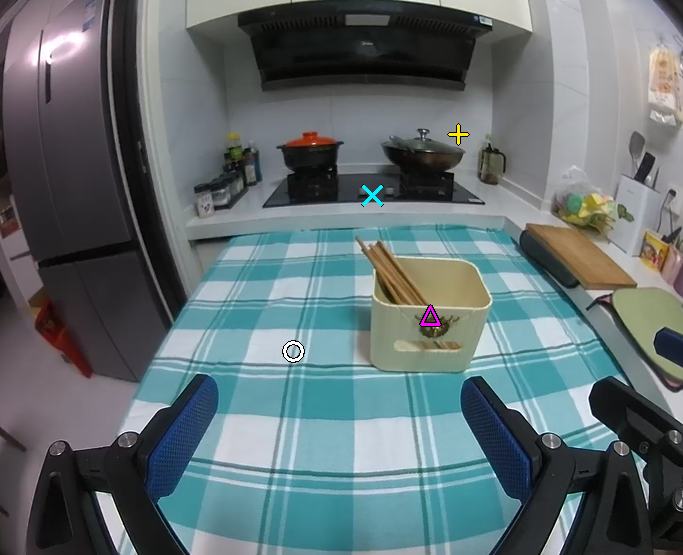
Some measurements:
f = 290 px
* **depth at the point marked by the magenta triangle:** 13.6 inches
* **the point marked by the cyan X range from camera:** 37.5 inches
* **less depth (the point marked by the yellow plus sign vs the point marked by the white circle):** the point marked by the white circle
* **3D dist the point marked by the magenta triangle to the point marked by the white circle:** 8.9 inches
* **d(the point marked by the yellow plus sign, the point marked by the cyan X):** 26.0 inches
